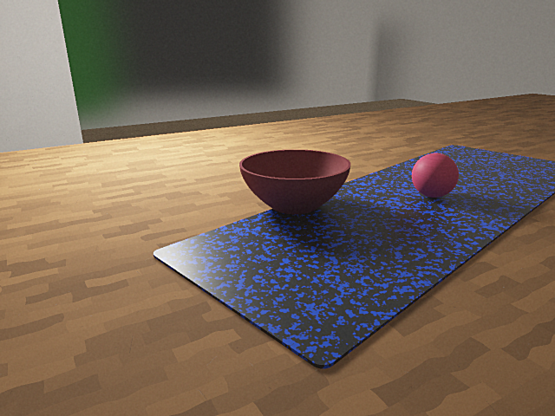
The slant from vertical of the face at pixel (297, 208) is 46 degrees.
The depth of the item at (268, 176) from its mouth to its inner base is 5 centimeters.
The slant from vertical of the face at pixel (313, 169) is 31 degrees.
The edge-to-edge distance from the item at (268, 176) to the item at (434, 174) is 9 centimeters.
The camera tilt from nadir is 68 degrees.
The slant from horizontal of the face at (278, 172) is 56 degrees.
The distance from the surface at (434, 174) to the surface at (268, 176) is 21 centimeters.
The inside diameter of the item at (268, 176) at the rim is 13 centimeters.
